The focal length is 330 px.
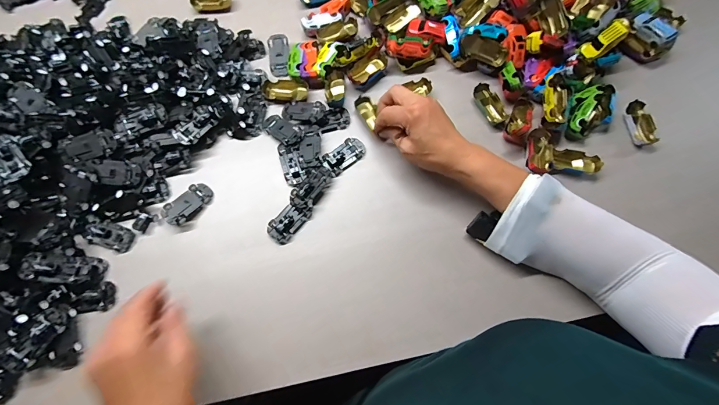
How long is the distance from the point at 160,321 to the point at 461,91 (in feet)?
1.545

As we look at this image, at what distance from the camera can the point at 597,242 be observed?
1.166ft

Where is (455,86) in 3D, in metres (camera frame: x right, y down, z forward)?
(0.143, -0.172, 0.496)

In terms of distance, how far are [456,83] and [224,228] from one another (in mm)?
388

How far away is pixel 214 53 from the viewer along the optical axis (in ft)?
1.598

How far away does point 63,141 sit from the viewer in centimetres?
41.3

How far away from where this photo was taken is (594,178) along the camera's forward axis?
446 millimetres

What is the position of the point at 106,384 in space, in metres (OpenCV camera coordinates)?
(-0.198, 0.143, 0.261)

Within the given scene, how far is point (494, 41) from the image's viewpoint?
1.553ft

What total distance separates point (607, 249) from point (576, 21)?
0.318 m

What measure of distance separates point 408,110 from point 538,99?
220 mm

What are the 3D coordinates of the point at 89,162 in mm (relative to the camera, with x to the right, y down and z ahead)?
(-336, -50, 415)

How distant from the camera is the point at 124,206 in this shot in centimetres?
42.5

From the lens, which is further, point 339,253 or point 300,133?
point 300,133

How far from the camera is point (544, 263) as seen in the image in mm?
390

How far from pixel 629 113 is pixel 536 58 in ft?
0.480

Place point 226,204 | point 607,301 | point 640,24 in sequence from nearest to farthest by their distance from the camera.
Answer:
1. point 607,301
2. point 226,204
3. point 640,24

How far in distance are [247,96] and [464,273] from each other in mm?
387

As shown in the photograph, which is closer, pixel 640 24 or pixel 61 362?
pixel 61 362

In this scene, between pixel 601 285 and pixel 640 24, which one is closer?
pixel 601 285

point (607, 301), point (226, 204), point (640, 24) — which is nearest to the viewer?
point (607, 301)

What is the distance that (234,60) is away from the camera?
496 millimetres

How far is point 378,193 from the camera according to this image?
0.438 meters
